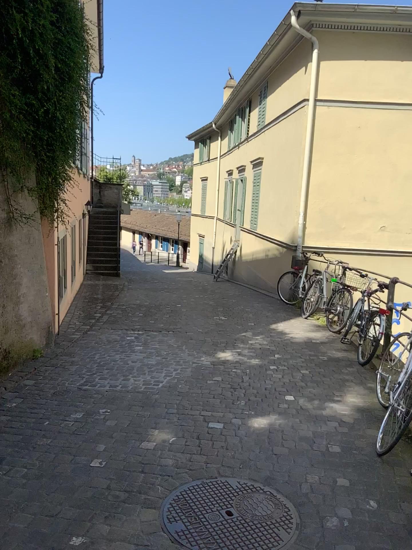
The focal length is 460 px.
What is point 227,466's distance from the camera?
283 centimetres

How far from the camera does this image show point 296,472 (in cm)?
278

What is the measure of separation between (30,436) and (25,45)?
11.6 feet

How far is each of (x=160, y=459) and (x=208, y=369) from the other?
1979 millimetres

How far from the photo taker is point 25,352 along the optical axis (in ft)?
15.6

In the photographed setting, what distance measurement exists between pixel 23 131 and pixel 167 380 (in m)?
2.84

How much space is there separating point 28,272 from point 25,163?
1.16 metres

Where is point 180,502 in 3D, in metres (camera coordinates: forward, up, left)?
(2.44, -1.22, 0.14)

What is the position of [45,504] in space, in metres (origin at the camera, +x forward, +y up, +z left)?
(2.37, -1.20, 0.84)

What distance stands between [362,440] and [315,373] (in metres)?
1.53

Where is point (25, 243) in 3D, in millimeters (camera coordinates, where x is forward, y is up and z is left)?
(4863, 325, 1927)

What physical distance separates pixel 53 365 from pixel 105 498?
2.54 meters

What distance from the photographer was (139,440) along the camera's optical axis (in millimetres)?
3137

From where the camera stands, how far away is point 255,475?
9.02 feet

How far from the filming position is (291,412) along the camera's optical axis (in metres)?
3.70

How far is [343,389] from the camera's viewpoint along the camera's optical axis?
4.28m

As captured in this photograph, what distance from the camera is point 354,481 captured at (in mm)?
2695

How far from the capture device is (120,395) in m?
3.98
